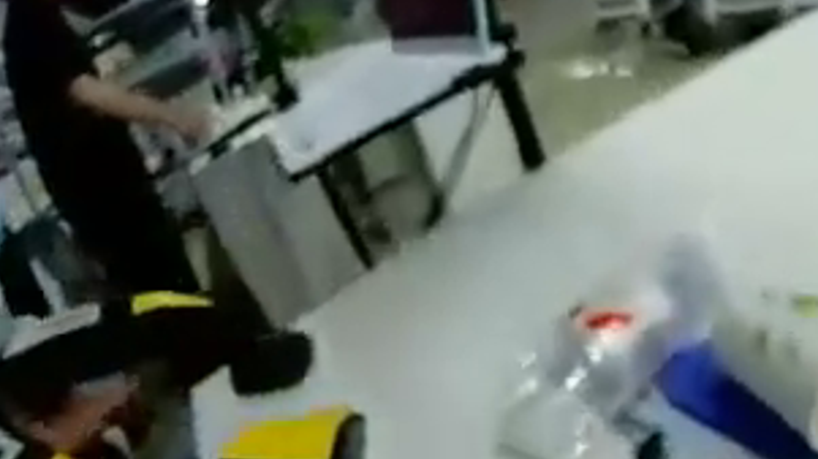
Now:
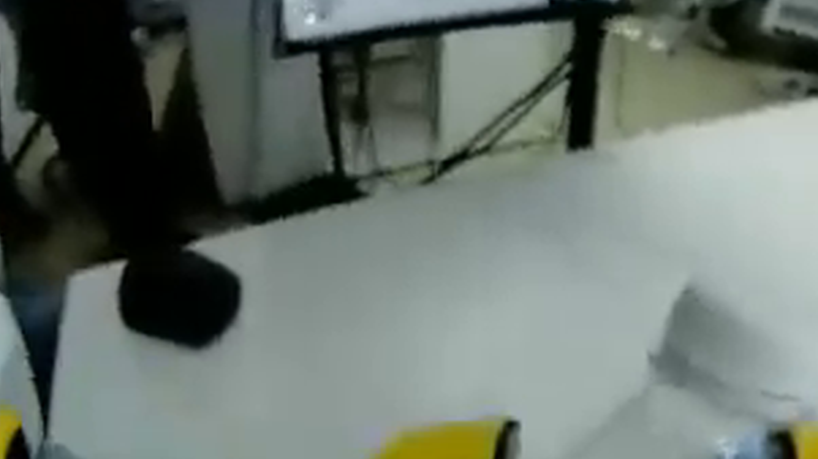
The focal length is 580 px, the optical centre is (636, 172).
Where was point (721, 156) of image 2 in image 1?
[631, 139]
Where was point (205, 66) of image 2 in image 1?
[230, 236]
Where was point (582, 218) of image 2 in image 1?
[530, 218]
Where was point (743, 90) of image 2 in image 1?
hidden
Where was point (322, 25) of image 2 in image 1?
[311, 156]
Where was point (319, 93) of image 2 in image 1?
[338, 227]
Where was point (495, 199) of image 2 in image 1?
[469, 228]
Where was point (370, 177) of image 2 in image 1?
hidden
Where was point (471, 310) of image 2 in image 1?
[462, 296]
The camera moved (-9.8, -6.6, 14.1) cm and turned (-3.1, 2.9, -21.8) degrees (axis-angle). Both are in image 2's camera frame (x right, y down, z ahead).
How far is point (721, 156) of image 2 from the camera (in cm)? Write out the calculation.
Same point in image 1: (631, 139)
Lens distortion: small
Without the rotation = (631, 139) rotated by (3.1, -2.9, 21.8) degrees = (621, 103)
Shift in x = 621 - 721 = -100 px
Pixels from centre = 621 - 636 = -15 px
Depth = (focal length * move right - pixels from centre * move ahead) / shift = (580 * (-9.8) - (-15) * 14.1) / (-100) = (-5684 - (-211.5)) / (-100) = -5472.5 / (-100) = 54.7 cm
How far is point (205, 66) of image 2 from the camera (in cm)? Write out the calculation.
Same point in image 1: (230, 236)
Lens distortion: too large to triangulate
Depth: about 129.9 cm
